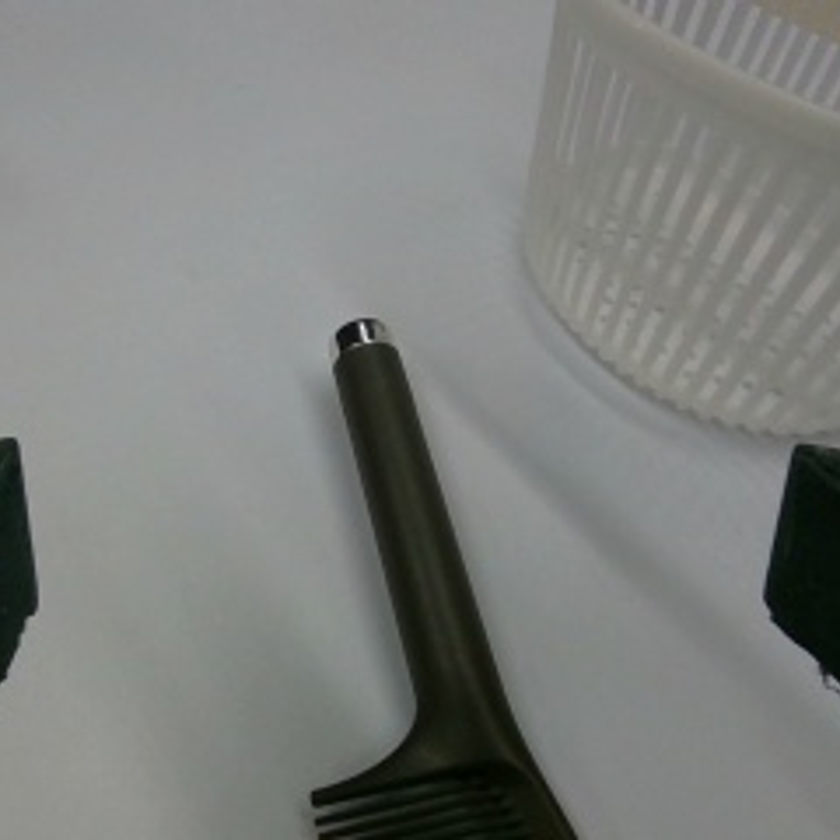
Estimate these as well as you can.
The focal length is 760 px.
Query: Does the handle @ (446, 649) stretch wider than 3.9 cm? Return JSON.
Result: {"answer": false}
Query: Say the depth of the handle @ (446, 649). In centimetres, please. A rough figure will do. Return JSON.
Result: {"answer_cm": 16}
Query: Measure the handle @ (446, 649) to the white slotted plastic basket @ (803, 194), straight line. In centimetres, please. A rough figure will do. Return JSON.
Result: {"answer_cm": 12}
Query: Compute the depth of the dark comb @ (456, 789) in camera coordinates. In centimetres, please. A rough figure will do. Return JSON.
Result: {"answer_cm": 15}
